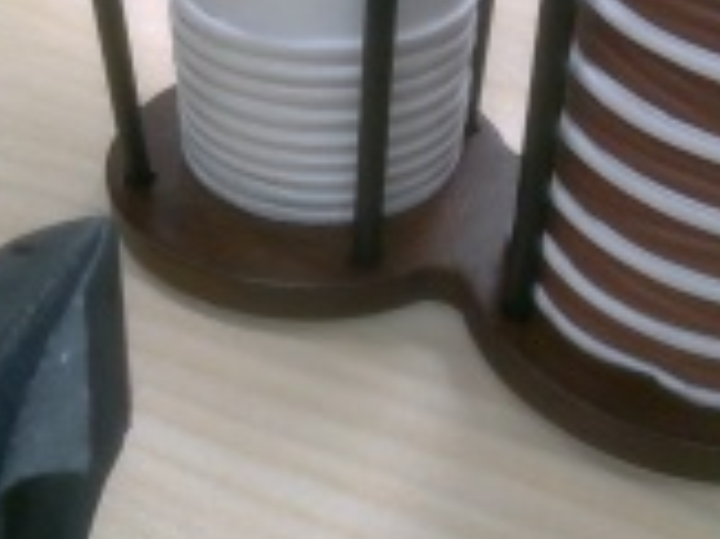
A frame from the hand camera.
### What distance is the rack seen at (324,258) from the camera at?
About 22.6 centimeters

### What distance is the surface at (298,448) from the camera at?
About 19.9 centimeters

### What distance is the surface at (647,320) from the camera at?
About 18.5 centimeters

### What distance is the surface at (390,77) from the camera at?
About 19.3 centimeters

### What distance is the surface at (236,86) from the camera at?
About 21.4 centimeters

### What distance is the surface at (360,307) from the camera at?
About 22.5 centimeters

